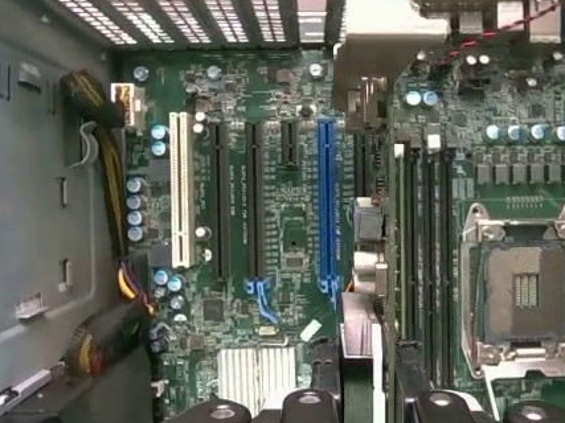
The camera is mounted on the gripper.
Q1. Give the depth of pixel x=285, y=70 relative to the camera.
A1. about 11.9 in

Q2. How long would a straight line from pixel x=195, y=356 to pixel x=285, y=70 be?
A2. about 6.8 in

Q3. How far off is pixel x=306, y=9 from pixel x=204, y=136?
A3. about 3.9 in

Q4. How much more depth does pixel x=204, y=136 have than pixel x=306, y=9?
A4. about 2.5 in

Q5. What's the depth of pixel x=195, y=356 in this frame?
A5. about 12.1 in

